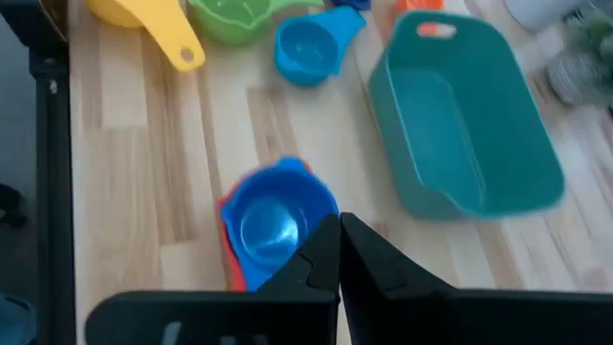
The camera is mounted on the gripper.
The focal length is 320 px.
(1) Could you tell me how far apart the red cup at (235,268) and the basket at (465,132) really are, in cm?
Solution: approximately 31.4 cm
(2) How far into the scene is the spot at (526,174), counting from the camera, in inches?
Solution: approximately 12.4 in
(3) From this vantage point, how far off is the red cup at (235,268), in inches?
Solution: approximately 8.0 in
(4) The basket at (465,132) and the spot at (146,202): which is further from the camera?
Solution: the basket at (465,132)
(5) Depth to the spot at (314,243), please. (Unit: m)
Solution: approximately 0.079 m
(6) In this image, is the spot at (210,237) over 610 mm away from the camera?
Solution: no
